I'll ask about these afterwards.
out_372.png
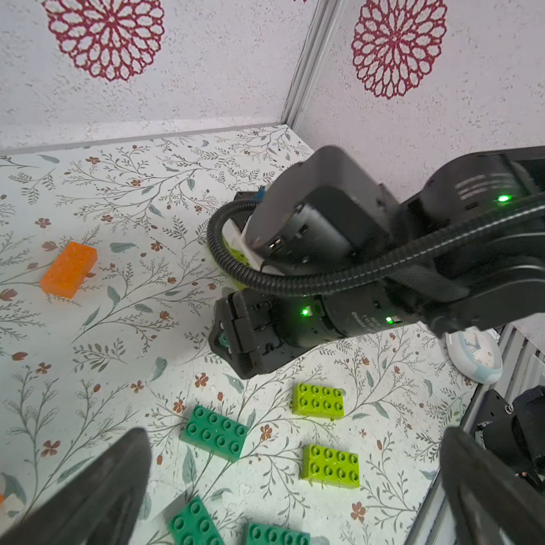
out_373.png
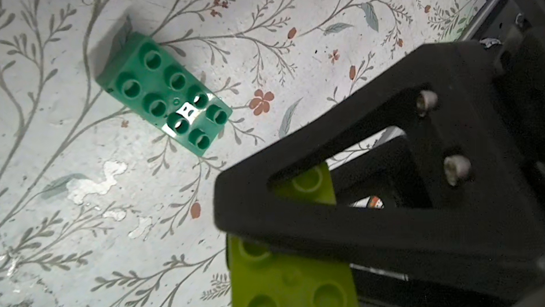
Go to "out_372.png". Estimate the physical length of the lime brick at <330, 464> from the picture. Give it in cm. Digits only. 6.9
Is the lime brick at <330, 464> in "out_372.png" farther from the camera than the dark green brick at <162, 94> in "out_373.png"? Yes
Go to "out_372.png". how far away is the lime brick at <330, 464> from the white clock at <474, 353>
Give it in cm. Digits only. 32.9
